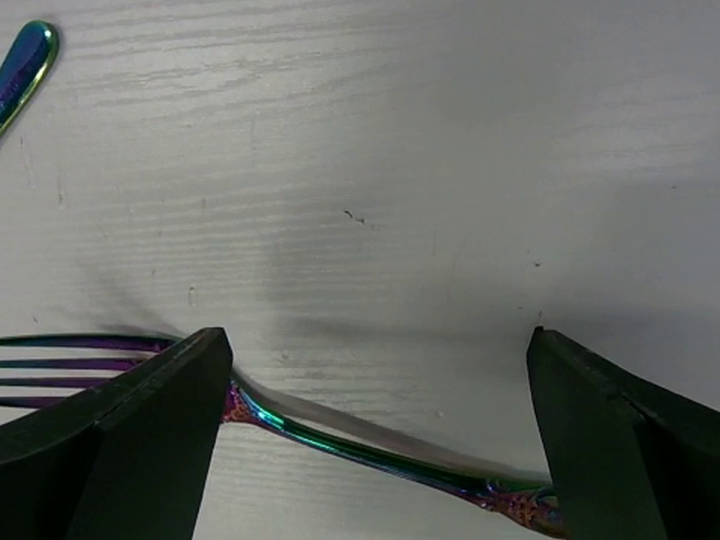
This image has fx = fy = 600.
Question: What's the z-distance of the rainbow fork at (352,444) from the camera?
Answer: About 16.9 cm from the camera.

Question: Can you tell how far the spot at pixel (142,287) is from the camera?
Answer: Estimated at 17.3 cm.

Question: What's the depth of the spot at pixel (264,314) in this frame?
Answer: The depth is 16.6 cm.

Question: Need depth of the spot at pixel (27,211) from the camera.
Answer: Roughly 17.6 cm.

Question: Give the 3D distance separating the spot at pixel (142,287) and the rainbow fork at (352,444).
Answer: About 7.5 cm, straight-line.

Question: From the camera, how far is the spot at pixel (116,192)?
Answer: Maybe 16.8 cm.

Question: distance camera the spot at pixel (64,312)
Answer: The spot at pixel (64,312) sits about 18.2 cm away.

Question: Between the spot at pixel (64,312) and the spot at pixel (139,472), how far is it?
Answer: The distance is about 10.3 cm.

